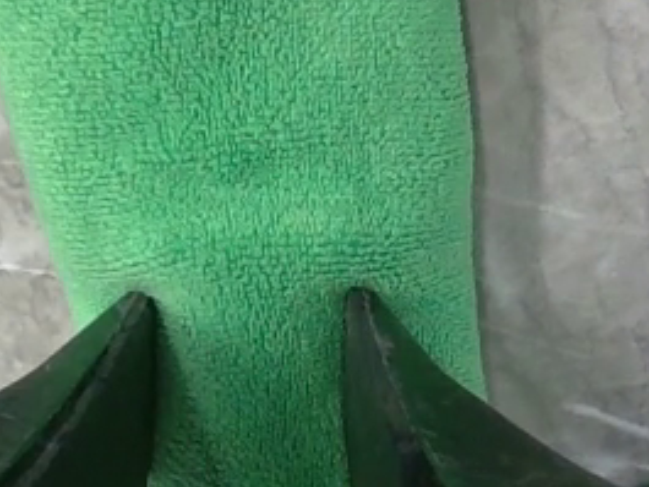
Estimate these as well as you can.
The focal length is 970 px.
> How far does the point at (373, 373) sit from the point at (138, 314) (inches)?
1.5 inches
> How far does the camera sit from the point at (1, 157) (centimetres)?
20.5 centimetres
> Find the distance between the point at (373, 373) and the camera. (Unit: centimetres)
11.3 centimetres
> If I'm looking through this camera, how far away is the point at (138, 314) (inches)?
5.2 inches
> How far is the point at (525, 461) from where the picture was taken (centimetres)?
8.5 centimetres
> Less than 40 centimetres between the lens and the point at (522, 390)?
yes
